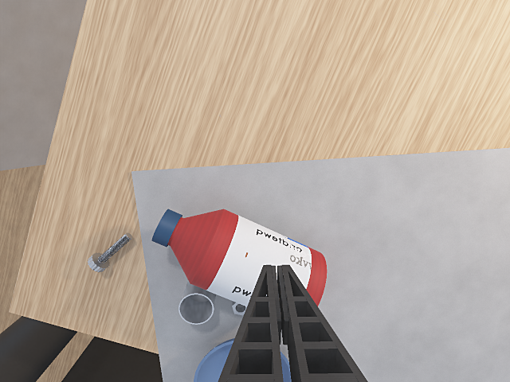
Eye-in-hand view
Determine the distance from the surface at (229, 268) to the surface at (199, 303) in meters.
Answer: approximately 0.10 m
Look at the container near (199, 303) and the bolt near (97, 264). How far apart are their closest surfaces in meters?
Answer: approximately 0.07 m
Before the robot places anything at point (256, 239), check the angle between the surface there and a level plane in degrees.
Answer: approximately 56°
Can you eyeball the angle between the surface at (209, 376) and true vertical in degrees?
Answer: approximately 47°
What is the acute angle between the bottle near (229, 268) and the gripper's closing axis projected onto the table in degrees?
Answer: approximately 27°
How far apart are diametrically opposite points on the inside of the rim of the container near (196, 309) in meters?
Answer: approximately 0.03 m
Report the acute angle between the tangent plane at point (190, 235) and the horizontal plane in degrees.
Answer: approximately 46°
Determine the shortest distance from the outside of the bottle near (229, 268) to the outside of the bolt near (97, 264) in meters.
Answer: approximately 0.04 m
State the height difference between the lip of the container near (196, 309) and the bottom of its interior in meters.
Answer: approximately 0.03 m
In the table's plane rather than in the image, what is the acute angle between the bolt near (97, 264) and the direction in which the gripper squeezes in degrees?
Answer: approximately 40°
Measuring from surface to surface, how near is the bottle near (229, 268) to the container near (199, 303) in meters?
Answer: approximately 0.01 m
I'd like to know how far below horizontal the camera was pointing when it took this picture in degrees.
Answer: approximately 78°
